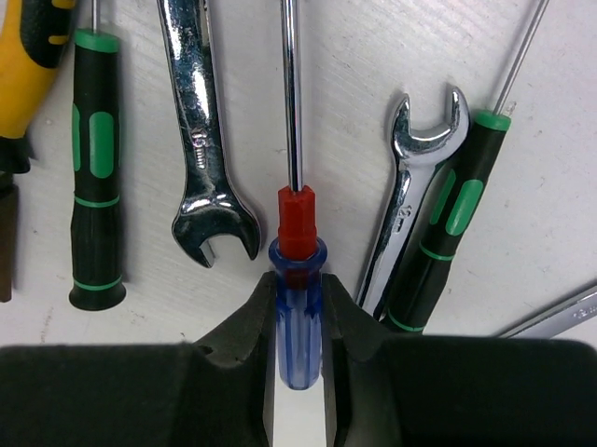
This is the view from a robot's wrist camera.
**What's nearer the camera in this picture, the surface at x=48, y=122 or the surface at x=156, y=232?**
the surface at x=48, y=122

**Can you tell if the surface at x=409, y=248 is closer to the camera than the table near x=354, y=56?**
no

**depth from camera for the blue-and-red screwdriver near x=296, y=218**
approx. 0.118m

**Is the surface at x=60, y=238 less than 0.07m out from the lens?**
no

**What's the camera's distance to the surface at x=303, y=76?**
approx. 0.107m

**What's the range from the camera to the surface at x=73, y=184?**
approx. 0.126m

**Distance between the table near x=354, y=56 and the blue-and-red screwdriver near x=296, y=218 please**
approx. 0.051m

